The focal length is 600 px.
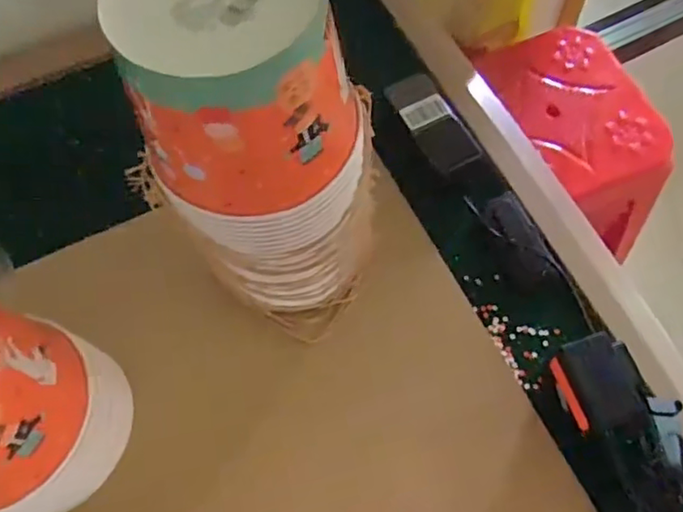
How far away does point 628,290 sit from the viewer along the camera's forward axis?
1.979 ft

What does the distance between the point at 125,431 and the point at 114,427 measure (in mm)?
19

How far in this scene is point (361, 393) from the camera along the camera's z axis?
23.97 inches

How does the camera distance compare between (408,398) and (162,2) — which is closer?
(162,2)

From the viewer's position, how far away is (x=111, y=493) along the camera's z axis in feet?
1.933

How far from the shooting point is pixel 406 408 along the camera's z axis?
0.595 m

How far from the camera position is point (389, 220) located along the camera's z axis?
2.044 feet

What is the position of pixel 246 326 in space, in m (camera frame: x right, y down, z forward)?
(-0.098, 0.073, 0.628)

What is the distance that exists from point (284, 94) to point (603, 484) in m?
0.433

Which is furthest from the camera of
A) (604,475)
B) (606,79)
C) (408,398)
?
(606,79)

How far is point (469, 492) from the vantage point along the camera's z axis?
564 mm

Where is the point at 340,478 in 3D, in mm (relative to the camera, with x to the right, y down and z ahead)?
(-1, 221, 600)

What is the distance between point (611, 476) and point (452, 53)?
0.533 m

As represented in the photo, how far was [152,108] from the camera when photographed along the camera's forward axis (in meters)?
0.360

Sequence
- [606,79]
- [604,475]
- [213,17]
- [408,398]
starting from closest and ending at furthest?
[213,17] < [604,475] < [408,398] < [606,79]

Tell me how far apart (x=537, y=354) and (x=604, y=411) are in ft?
0.288

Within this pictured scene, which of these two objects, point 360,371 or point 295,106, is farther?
point 360,371

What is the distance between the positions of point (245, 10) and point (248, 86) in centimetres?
5.2

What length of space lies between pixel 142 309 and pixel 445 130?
370mm

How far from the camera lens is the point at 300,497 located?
1.964 feet

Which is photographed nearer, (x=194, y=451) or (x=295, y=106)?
(x=295, y=106)

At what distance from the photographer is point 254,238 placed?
18.75 inches

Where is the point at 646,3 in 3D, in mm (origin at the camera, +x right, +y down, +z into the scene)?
(1057, -874, 2048)
